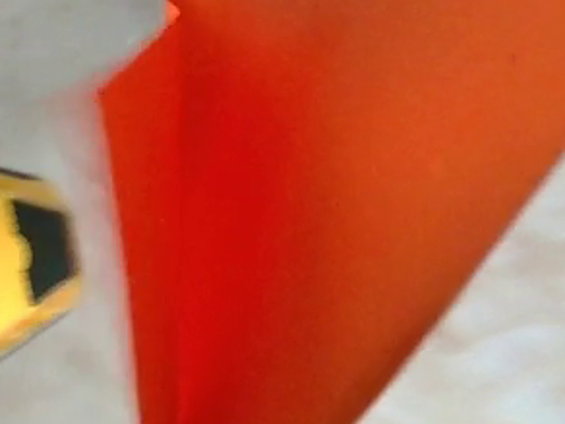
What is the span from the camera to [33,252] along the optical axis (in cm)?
15.3

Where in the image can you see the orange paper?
[426,111]

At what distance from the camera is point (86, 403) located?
43.4 cm

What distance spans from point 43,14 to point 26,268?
373mm

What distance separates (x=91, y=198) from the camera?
43.1 cm

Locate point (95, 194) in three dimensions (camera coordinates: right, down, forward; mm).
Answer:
(-107, -10, 429)

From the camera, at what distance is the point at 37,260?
0.503 feet

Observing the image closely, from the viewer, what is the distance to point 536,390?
23.0 centimetres

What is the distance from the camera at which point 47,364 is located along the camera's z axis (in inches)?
18.60

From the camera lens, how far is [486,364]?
24.2cm

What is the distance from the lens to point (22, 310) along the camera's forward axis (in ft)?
0.515

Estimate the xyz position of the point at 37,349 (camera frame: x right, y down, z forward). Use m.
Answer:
(-0.162, 0.091, 0.486)
